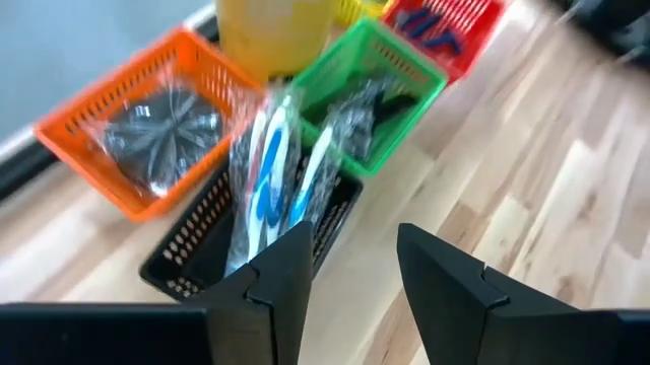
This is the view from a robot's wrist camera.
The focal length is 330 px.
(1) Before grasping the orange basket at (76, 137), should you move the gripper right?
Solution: no
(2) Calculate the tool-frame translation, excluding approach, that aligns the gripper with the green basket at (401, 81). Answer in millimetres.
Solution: right by 73 millimetres, up by 39 millimetres
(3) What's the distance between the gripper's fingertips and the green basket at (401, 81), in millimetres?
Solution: about 306 millimetres
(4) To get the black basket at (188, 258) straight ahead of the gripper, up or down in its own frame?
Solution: down
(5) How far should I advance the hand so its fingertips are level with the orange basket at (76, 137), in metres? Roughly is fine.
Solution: about 0.17 metres
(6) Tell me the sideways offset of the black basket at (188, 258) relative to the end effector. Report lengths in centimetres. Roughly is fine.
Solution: left by 13 centimetres
